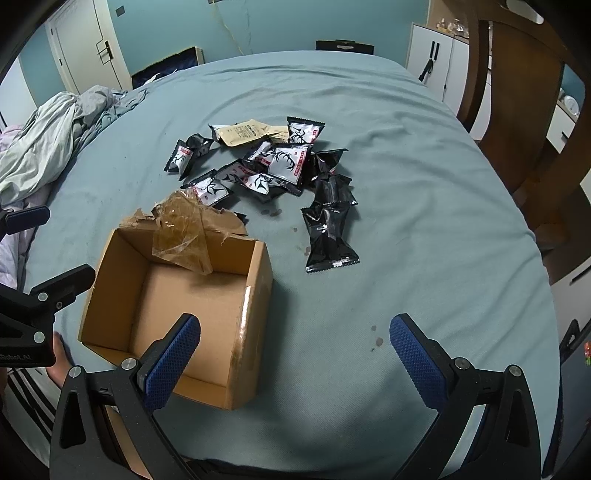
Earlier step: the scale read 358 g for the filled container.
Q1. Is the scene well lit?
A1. Yes, the scene is lit brightly enough to see the main objects clearly.

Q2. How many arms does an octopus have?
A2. An octopus has eight arms.

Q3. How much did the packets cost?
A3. Can't tell from the photo.

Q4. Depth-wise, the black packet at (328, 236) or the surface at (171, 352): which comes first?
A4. surface at (171, 352)

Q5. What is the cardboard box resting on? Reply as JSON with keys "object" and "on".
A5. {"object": "cardboard box", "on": "blue-green sheet"}

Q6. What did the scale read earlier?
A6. 358 g

